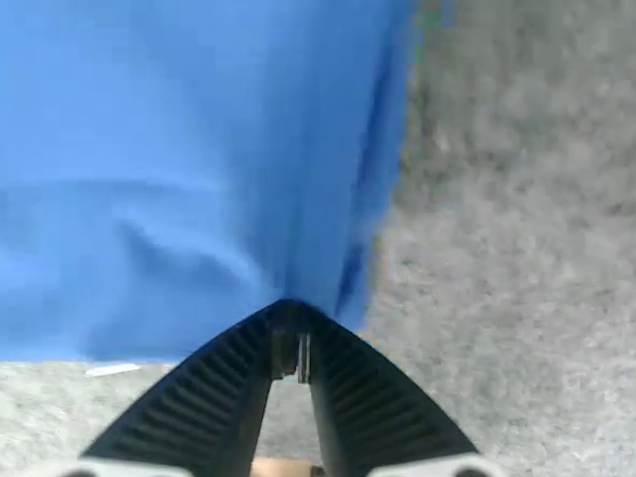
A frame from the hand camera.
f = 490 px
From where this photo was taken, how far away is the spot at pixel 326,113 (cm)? 11.2 centimetres.
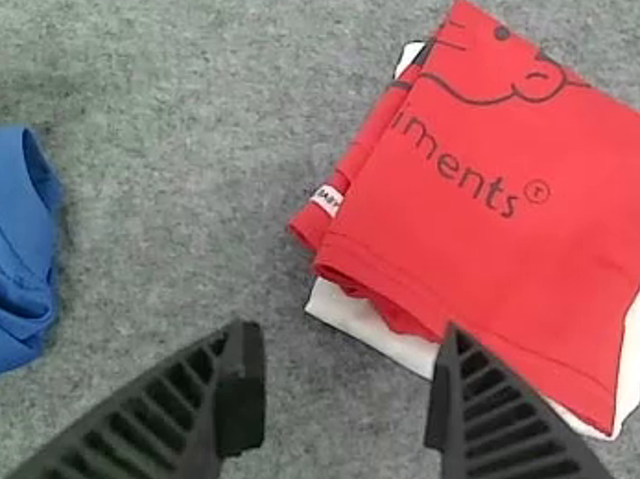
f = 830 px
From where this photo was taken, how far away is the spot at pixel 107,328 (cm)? 33.8 centimetres.
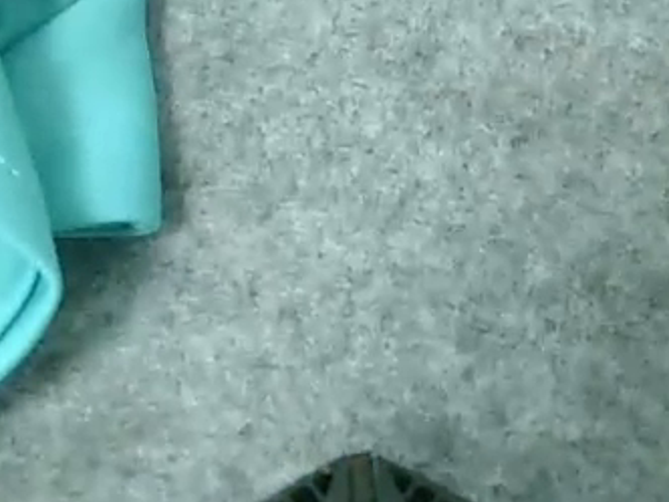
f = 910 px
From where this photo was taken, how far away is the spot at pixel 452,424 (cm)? 15.6 centimetres.
